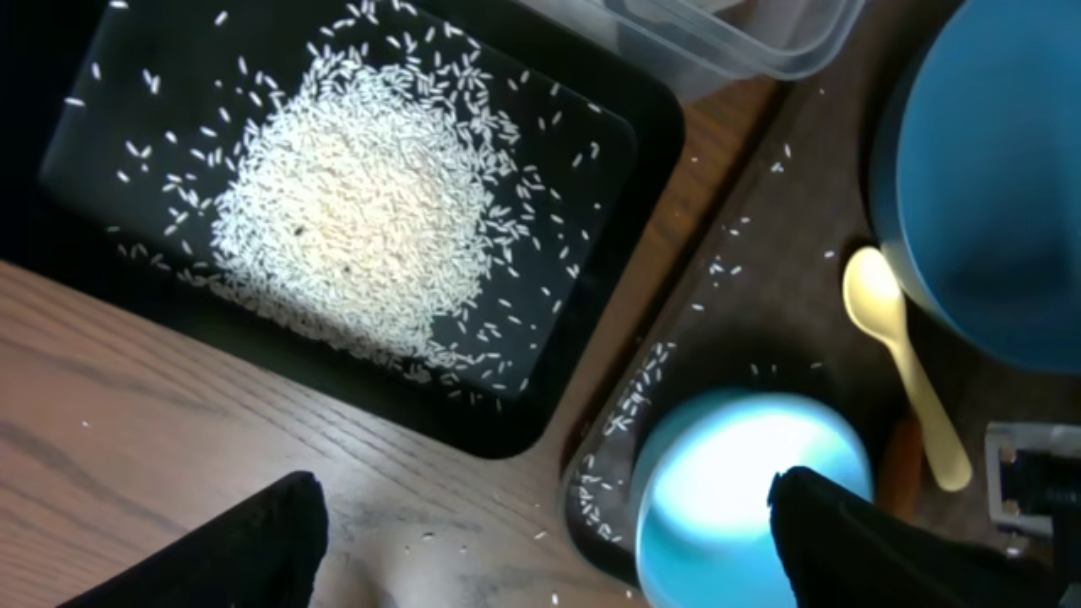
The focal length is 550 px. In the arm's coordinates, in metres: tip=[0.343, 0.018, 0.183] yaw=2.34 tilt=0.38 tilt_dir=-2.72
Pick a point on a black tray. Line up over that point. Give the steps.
Black tray: at (58, 242)
Going straight down, the gripper lands at: (492, 333)
Gap right in the picture ≈ -0.197 m
Gap up in the picture ≈ 0.045 m
Picture right, in the arm's axes = (cos(yaw), sin(yaw)) = (cos(2.34), sin(2.34)) = (-0.696, 0.718)
Picture up, in the arm's axes = (-sin(yaw), cos(yaw)) = (-0.718, -0.696)
Move = gap right · picture right + gap up · picture up = -0.197 · (-0.696, 0.718) + 0.045 · (-0.718, -0.696) = (0.105, -0.173) m
New position = tip + move = (0.343, 0.018) + (0.105, -0.173) = (0.448, -0.155) m
Distance to move = √(0.105² + (-0.173)²) = 0.202 m
Lined up before moving (within 0.02 m)? 0.202 ≥ 0.02, so no
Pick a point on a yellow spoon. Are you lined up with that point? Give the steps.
Yellow spoon: at (872, 289)
Going straight down, the gripper lands at: (492, 333)
Gap right in the picture ≈ 0.202 m
Gap up in the picture ≈ 0.024 m
Picture right, in the arm's axes = (cos(yaw), sin(yaw)) = (cos(2.34), sin(2.34)) = (-0.696, 0.718)
Picture up, in the arm's axes = (-sin(yaw), cos(yaw)) = (-0.718, -0.696)
Move = gap right · picture right + gap up · picture up = 0.202 · (-0.696, 0.718) + 0.024 · (-0.718, -0.696) = (-0.158, 0.128) m
New position = tip + move = (0.343, 0.018) + (-0.158, 0.128) = (0.185, 0.146) m
Distance to move = √((-0.158)² + 0.128²) = 0.203 m
Lined up (within 0.02 m)? 0.203 ≥ 0.02, so no
